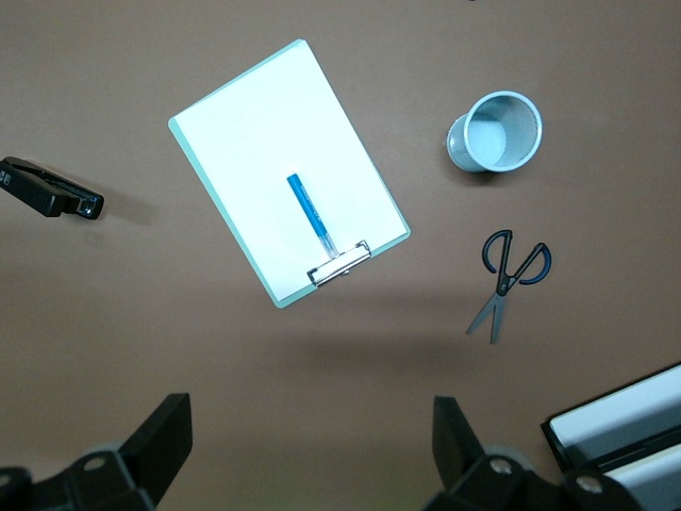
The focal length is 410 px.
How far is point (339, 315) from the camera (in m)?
0.598
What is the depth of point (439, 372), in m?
0.602
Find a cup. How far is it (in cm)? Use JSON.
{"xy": [497, 137], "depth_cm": 55.3}
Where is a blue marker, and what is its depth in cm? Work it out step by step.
Location: (294, 180)
Edges: (291, 176), (334, 256)
Apparent span = sqrt((334 - 291)**2 + (256 - 176)**2) = 91 px
Real span ~ 12.7 cm
Depth = focal length * real span / apparent span = 410 * 12.7 / 91 = 57.2 cm
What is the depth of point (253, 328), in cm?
60.5
